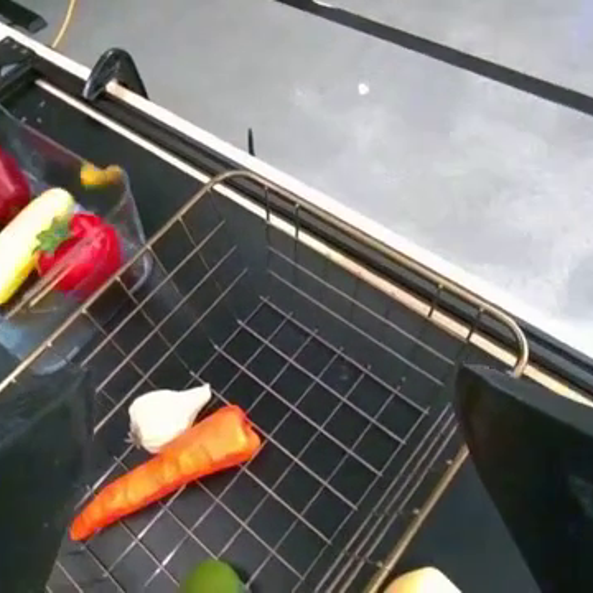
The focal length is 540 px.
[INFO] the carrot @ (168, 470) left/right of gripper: Left
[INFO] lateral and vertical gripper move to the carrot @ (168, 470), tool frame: 0.055 metres left / 0.180 metres down
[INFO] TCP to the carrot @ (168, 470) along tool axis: 0.200 metres
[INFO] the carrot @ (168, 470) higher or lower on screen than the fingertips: Lower
